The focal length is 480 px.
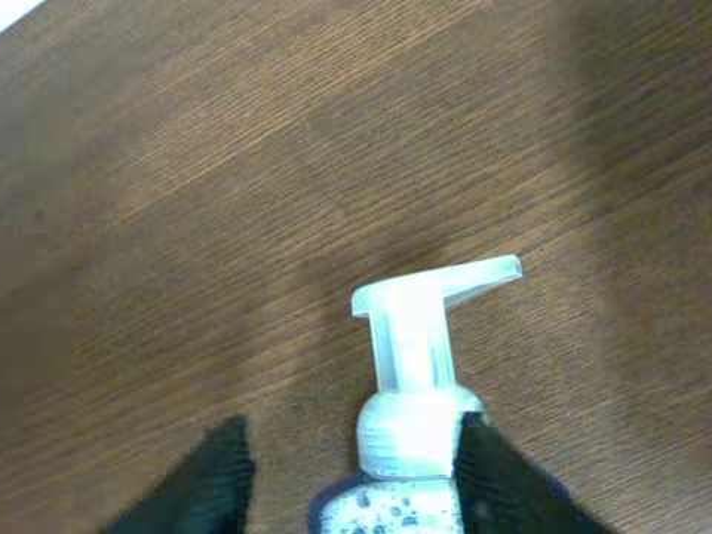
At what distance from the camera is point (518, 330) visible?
17.7cm

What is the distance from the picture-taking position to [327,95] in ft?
0.701

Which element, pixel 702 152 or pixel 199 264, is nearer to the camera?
pixel 702 152

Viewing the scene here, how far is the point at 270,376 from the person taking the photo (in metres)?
0.201

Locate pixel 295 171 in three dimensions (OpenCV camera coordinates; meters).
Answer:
(-0.027, -0.042, 0.212)

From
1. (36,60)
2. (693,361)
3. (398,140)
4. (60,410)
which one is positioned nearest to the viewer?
(693,361)

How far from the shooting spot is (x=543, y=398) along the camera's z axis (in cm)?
17.1

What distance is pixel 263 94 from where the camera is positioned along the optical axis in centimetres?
22.3

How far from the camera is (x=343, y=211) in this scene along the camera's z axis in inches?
7.99

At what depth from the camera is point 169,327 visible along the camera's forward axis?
21.8 cm

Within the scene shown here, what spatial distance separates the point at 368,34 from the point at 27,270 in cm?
20.7

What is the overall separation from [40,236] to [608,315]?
26.7 centimetres

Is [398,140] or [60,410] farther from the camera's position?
[60,410]

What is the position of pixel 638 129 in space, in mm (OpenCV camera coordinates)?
(104, -50, 176)

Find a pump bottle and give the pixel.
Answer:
(423,327)

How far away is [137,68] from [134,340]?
0.454 ft

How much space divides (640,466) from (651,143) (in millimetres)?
114

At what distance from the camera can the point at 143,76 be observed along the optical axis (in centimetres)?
24.5
